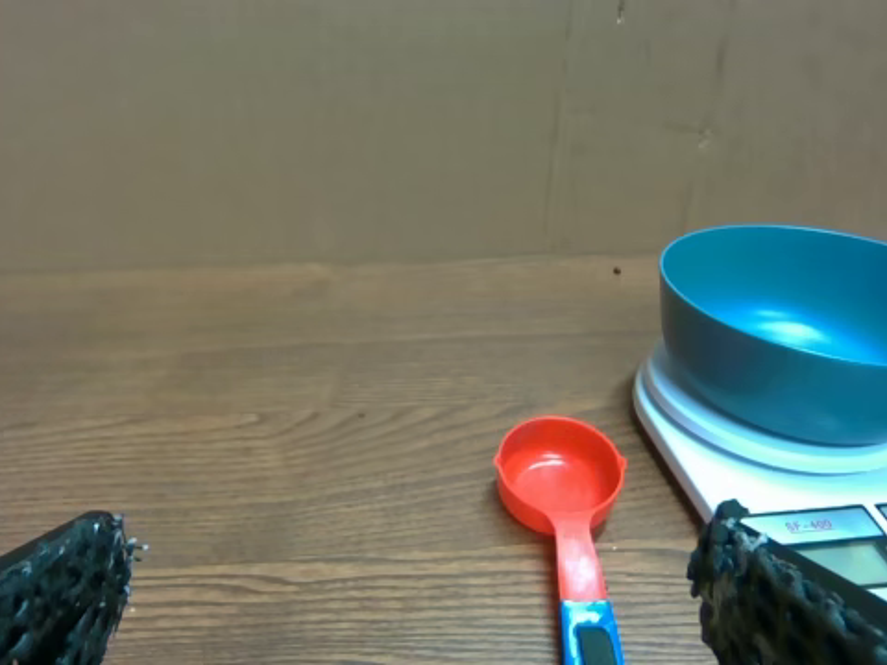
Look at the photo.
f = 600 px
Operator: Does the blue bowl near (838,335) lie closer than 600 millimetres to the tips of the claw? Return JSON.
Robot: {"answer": true}
